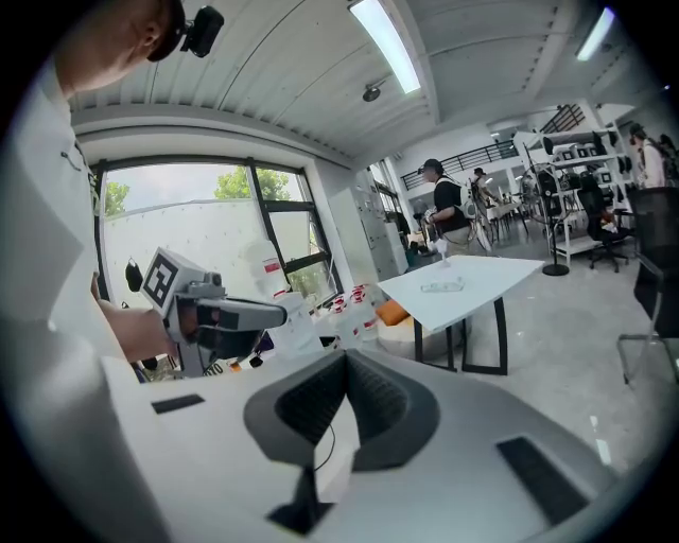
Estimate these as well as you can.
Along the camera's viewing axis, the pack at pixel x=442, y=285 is 2.1 feet out.
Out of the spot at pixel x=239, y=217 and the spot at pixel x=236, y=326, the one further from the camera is the spot at pixel x=239, y=217.
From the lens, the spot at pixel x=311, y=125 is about 6.0 feet away.
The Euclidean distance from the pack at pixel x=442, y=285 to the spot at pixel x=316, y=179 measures 7.9 feet.
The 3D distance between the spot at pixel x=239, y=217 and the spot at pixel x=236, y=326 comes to 6.2 feet.
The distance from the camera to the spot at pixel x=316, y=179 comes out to 7.7 feet.
